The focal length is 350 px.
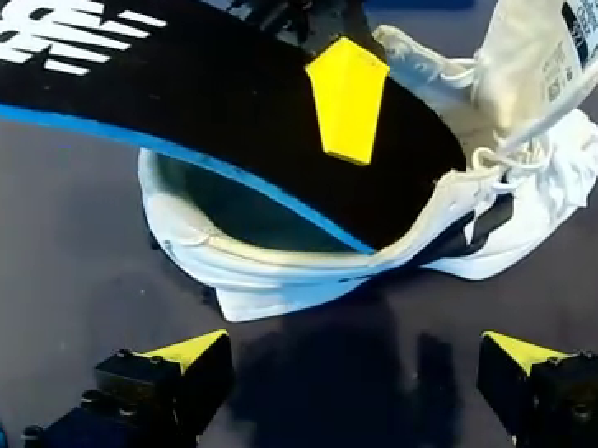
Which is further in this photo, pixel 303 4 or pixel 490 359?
pixel 303 4

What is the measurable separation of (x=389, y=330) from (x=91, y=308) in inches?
8.16

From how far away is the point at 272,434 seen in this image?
178 mm

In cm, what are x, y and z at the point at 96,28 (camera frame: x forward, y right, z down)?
(7.1, -5.7, -5.0)

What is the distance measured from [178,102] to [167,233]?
0.064 meters

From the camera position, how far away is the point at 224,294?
19.0cm

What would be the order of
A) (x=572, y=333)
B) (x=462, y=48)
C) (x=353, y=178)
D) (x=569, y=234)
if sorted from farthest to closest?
1. (x=462, y=48)
2. (x=569, y=234)
3. (x=572, y=333)
4. (x=353, y=178)

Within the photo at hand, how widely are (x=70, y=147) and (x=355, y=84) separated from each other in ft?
0.976

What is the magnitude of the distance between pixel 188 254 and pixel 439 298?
0.148 m

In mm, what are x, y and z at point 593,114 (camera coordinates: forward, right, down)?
(241, 289, -108)

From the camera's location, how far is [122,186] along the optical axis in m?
0.254

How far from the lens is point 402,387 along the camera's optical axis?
181 millimetres

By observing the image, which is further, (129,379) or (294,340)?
(294,340)

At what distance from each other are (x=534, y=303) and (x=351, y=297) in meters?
0.124

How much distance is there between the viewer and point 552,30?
9.8 cm

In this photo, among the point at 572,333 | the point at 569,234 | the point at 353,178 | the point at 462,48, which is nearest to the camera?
the point at 353,178

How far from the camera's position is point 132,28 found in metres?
0.076

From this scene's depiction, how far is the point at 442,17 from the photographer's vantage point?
0.998 ft

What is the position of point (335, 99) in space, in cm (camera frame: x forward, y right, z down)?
(10.9, 1.1, -4.1)

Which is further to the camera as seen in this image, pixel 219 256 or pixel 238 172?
pixel 219 256

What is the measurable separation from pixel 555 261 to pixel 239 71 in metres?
0.234

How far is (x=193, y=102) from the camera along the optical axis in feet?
0.282

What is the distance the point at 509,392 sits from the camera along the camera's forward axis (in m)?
0.085
